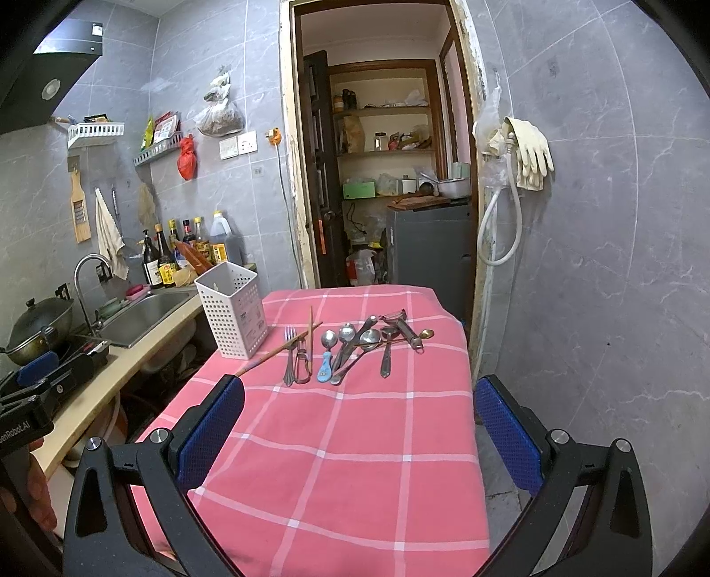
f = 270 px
Length of the straight line joining the peeler at <406, 328> and the white perforated utensil holder at <233, 309>? Use centimeters. Just the number.
31.0
How far from the surface at <441, 218> is the pink checked table at <355, 444>? Use centimeters. Just the number.
122.8
Tell me the distance between the camera and the peeler at <406, 328>. Use centimeters. Just the number.
48.8
